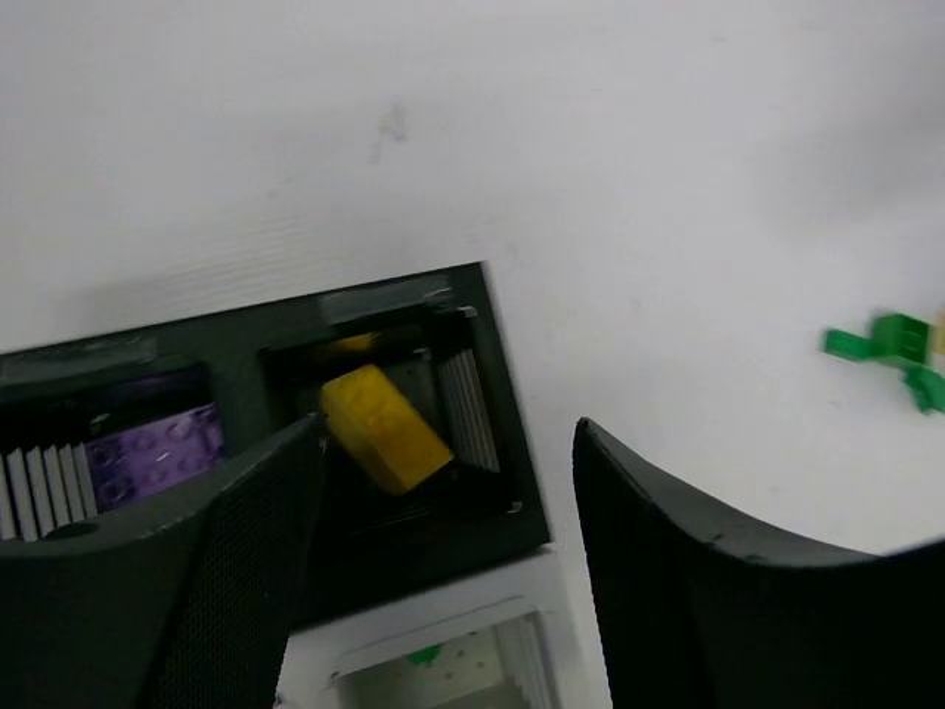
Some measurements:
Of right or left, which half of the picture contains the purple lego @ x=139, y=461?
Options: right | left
left
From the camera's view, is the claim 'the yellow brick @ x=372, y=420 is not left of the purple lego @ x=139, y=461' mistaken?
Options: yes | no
no
